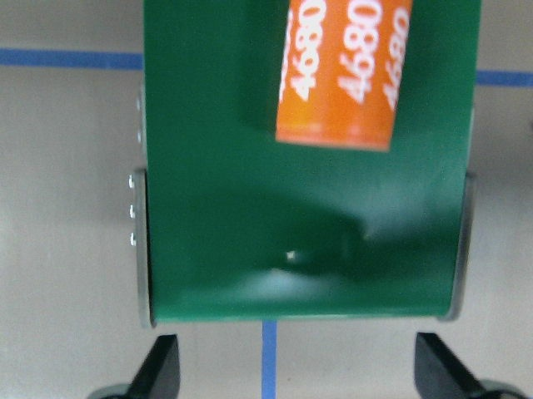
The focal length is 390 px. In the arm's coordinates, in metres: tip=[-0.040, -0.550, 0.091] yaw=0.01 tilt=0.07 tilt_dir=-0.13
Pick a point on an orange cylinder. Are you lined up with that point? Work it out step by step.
Orange cylinder: at (345, 45)
Where the gripper would land: (289, 308)
Gap right in the image ≈ 0.021 m
Gap up in the image ≈ 0.120 m
Image right, in the arm's axes = (cos(yaw), sin(yaw)) = (cos(0.01), sin(0.01)) = (1.000, 0.010)
Image up, in the arm's axes = (-sin(yaw), cos(yaw)) = (-0.010, 1.000)
Move = gap right * image right + gap up * image up = 0.021 * (1.000, 0.010) + 0.120 * (-0.010, 1.000) = (0.020, 0.120) m
Target = tip + move = (-0.040, -0.550) + (0.020, 0.120) = (-0.020, -0.430) m
Distance to move = sqrt(0.020^2 + 0.120^2) = 0.122 m
Lined up (within 0.02 m)? 0.122 >= 0.02, so no
